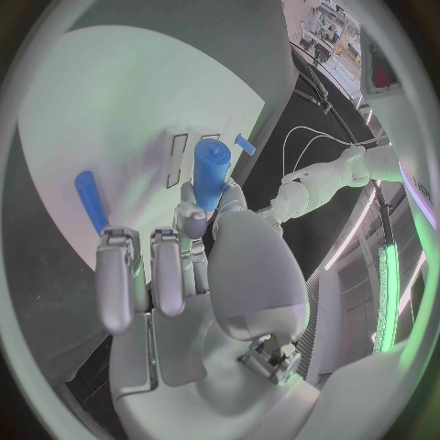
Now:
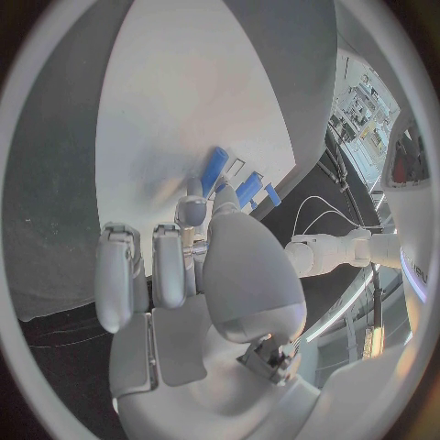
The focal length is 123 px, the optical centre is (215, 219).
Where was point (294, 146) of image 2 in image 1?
[253, 85]
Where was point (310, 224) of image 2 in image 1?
[299, 156]
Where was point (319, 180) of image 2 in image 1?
[300, 107]
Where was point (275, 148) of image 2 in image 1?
[226, 98]
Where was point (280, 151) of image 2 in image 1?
[235, 99]
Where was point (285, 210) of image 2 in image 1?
[271, 151]
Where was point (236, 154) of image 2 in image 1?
[178, 131]
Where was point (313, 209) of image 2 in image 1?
[300, 140]
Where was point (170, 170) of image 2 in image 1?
[117, 189]
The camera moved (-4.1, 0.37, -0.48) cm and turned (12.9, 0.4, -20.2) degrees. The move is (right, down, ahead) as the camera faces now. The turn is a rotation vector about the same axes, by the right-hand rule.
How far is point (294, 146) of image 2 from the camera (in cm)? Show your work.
Match in image 1: (253, 85)
Lens distortion: too large to triangulate
Depth ≈ 20.3 cm
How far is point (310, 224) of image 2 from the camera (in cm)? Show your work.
Match in image 1: (299, 156)
Lens distortion: too large to triangulate
Depth ≈ 58.9 cm
